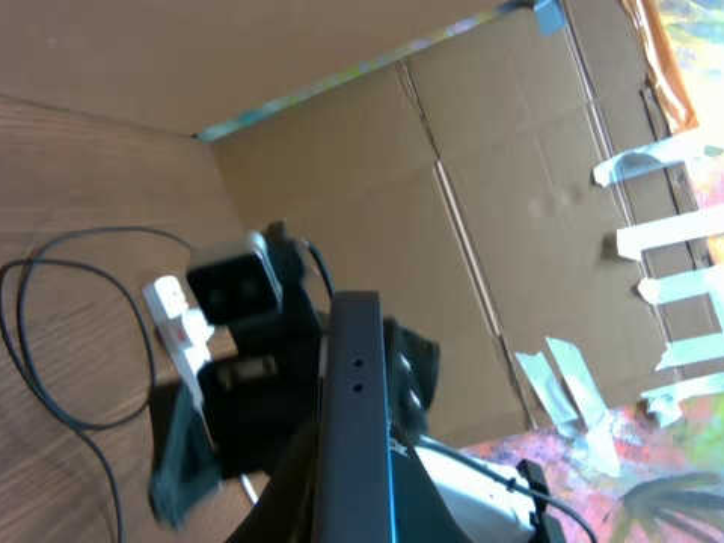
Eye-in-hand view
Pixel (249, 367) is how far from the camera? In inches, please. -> ~11.0 in.
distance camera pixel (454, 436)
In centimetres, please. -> ~106.9 cm.
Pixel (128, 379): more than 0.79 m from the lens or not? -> Nope.
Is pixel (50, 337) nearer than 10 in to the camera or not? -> Nope.
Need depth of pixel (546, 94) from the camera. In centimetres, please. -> ~92.5 cm.
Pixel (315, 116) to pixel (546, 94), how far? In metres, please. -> ~0.453 m.
